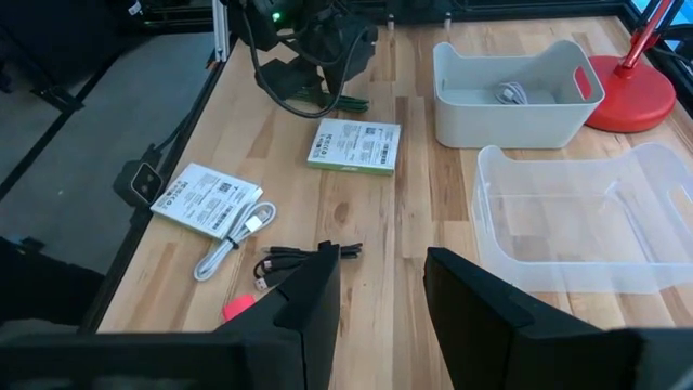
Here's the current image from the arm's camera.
- Which lies at the greater depth: the surface at (599, 204) or the surface at (62, 129)?
- the surface at (62, 129)
- Which lies at the greater depth: the surface at (288, 34) or the surface at (8, 293)?
- the surface at (8, 293)
- Which lies at the greater depth: the surface at (86, 204) or the surface at (401, 373)?
- the surface at (86, 204)
- Need depth of the surface at (132, 243) from the camera.
- 43.2 centimeters
- Work out how far the surface at (401, 373) is from the surface at (8, 293).
- 112.4 centimeters
